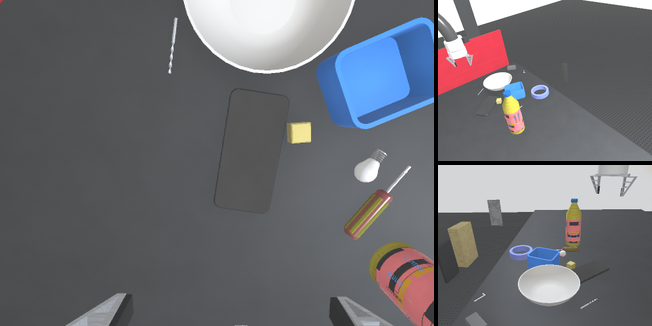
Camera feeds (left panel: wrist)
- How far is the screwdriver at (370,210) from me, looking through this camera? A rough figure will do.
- Close to 13 inches.
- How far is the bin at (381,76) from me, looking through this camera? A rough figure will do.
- Close to 13 inches.
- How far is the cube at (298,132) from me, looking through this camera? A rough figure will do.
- Close to 13 inches.
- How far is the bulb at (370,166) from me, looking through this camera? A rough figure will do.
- Close to 13 inches.
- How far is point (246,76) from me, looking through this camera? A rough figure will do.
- Close to 13 inches.
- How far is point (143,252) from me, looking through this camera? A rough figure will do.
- Close to 15 inches.
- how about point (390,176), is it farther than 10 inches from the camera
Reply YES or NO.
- YES
